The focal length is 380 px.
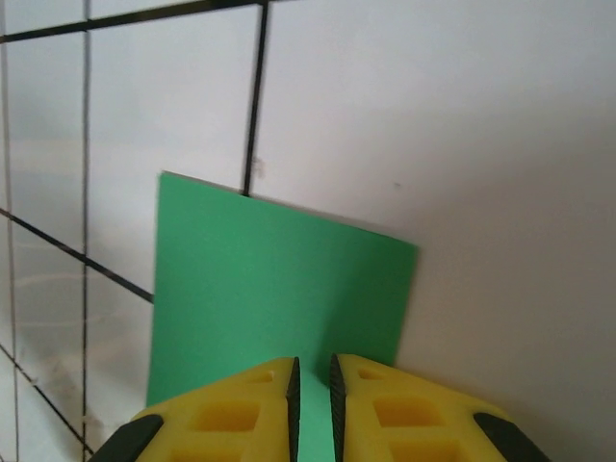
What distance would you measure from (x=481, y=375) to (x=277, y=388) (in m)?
0.041

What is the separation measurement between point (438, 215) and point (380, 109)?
26mm

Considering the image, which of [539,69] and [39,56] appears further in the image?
[39,56]

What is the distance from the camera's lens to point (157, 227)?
0.137m

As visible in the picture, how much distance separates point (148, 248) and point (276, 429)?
101mm

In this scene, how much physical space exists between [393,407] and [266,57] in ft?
0.291

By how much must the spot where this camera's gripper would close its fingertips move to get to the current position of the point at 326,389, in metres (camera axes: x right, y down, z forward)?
(0.003, 0.006, 0.005)

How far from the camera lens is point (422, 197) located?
0.259 ft

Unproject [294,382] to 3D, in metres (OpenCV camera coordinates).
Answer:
(-0.003, 0.032, 0.083)

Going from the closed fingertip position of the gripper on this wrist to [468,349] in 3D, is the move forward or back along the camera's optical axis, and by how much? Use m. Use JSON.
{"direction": "back", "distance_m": 0.017}

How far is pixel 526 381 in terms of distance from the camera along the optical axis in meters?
0.070

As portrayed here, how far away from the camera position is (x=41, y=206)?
199 mm

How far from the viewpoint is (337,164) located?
90 millimetres

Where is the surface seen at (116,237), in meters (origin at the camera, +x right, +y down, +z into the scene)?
(-0.078, 0.001, 0.155)

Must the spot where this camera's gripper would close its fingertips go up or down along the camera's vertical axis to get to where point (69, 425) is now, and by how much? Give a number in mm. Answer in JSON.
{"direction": "down", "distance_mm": 70}

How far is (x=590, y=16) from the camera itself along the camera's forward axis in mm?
60

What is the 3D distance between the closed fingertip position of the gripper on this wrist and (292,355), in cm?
1.3

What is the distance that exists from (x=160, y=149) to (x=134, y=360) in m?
0.088

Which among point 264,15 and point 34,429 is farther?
point 34,429

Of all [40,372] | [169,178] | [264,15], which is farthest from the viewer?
[40,372]

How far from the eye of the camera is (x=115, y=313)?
162 millimetres

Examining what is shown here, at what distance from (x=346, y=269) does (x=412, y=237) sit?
1.8 centimetres

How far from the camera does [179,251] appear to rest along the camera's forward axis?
130 mm

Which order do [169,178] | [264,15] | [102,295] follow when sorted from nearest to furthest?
1. [264,15]
2. [169,178]
3. [102,295]

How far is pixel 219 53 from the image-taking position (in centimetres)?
11.0

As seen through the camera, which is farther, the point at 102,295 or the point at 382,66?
the point at 102,295

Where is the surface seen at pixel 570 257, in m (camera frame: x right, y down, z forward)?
(0.045, 0.004, 0.065)
